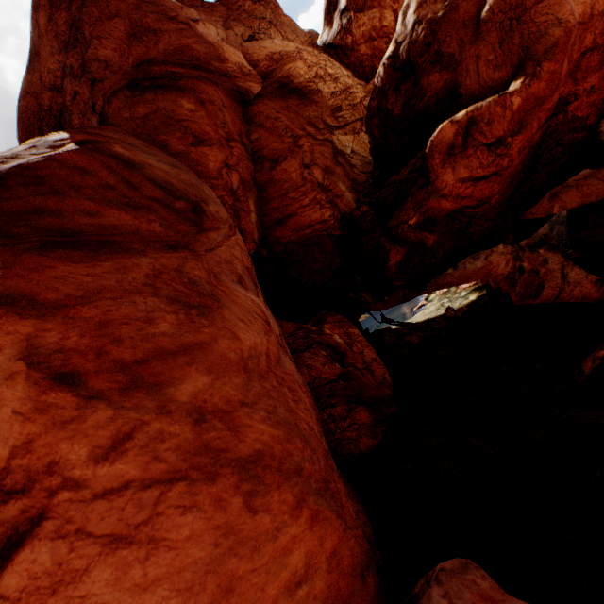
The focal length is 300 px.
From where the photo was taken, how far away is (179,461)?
5938 millimetres

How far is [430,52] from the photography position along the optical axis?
501 inches

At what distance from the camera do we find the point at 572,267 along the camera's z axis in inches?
603

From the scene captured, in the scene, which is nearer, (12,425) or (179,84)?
(12,425)

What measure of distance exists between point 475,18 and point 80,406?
683 inches

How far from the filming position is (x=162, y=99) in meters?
15.2

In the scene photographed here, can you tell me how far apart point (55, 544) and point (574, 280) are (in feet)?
67.0

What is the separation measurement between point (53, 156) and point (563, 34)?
15.8m

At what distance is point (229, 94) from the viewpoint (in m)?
17.3

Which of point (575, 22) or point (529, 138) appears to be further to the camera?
point (529, 138)

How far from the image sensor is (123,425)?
18.7 ft

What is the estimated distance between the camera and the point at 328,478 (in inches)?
307

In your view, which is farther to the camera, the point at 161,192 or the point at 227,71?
the point at 227,71

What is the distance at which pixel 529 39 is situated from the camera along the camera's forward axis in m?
10.0

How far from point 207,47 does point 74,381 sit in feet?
66.8

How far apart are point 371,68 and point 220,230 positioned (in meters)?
25.7

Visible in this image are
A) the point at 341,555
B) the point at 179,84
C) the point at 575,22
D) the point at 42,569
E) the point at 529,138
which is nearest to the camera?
the point at 42,569

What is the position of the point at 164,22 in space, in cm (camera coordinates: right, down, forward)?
(-779, -1588, 1714)

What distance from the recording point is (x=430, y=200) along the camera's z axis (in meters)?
12.7

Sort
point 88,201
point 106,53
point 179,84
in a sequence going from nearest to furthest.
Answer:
point 88,201 < point 179,84 < point 106,53

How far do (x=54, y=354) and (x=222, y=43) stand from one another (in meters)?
21.6

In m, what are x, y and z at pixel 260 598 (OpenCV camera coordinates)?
(-0.75, 5.39, 5.48)

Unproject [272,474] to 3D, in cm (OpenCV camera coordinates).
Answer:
(-62, 361, 633)
